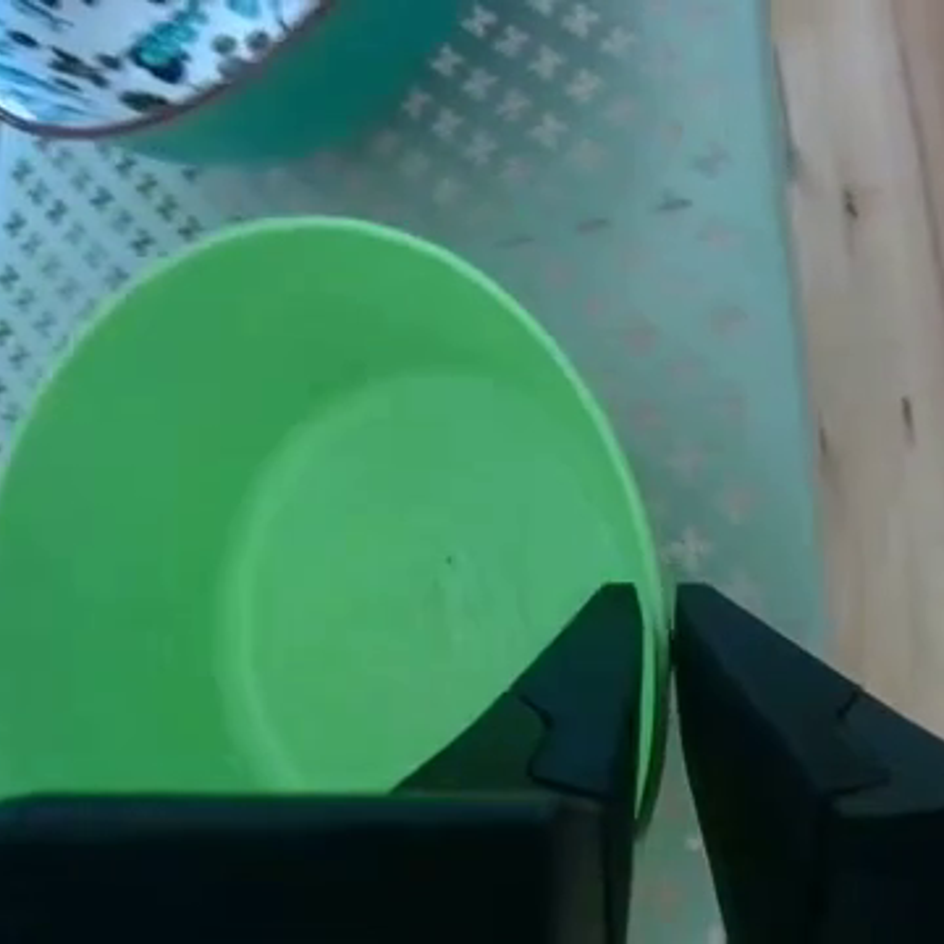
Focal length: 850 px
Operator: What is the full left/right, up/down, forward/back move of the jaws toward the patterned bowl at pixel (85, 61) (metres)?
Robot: 0.116 to the left, 0.078 up, 0.101 forward
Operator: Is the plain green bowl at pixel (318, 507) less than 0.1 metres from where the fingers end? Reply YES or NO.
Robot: YES
